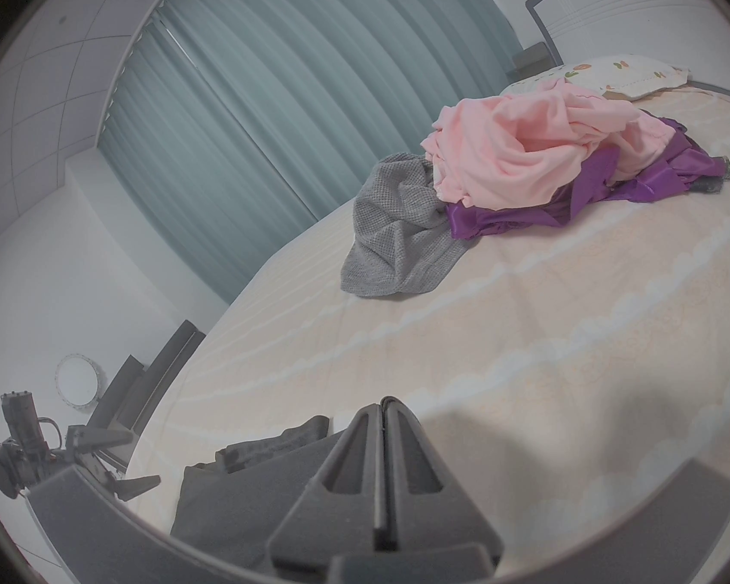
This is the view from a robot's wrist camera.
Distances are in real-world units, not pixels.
Between the spot at pixel 291,155 and the spot at pixel 406,348, the distance is 61.8 in.
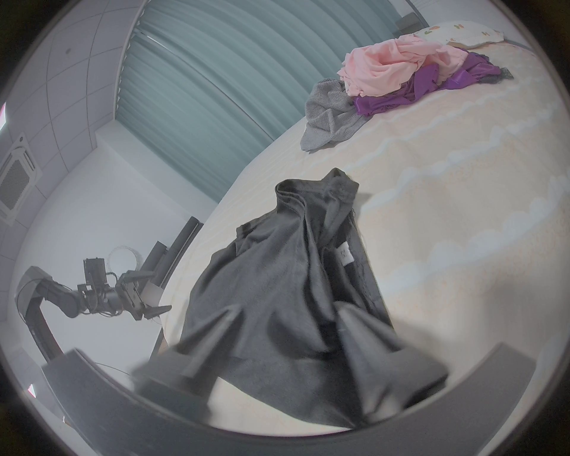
Between the spot at pixel 147,239 and the spot at pixel 285,185, the distance is 103.2 in.
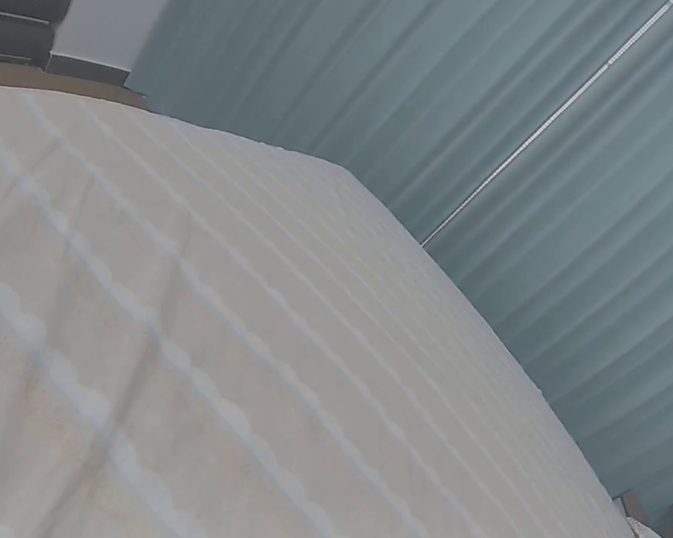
Between the spot at pixel 59,236 and the spot at pixel 291,490, the distance is 9.3 in.
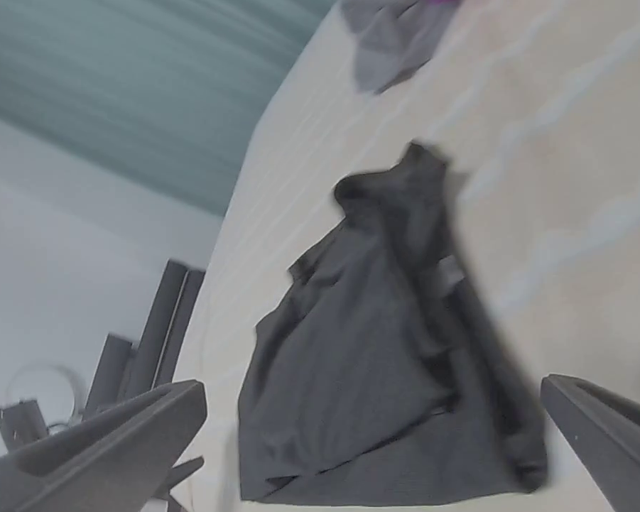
Between the spot at pixel 621,113 and the spot at pixel 86,73, the distance is 98.5 in.
